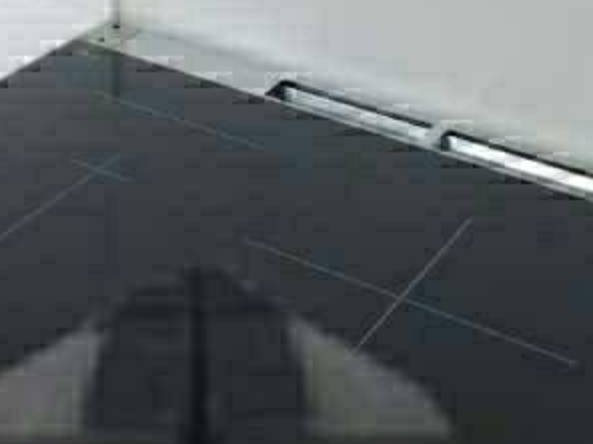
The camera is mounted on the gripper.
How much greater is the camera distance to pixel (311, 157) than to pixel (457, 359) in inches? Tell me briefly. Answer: It's 7.4 in farther away.
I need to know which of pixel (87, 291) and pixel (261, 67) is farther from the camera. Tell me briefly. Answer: Pixel (261, 67), by depth.
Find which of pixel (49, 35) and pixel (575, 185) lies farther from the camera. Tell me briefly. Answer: The more distant is pixel (49, 35).
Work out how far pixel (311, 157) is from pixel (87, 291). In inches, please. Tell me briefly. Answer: I get 9.1 in.
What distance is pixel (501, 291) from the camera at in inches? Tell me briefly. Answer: About 33.6 in from the camera.
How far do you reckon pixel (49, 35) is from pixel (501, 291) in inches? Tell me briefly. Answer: Just about 19.0 in.
